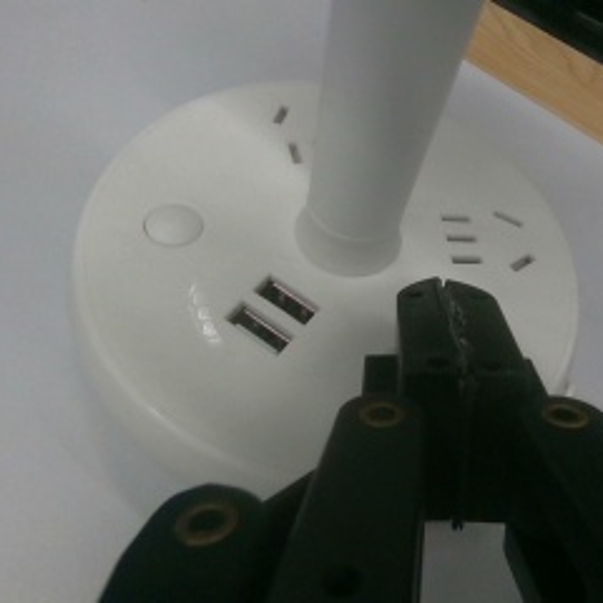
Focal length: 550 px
(1) What's the grasp width for the round button?
Solution: 12 millimetres
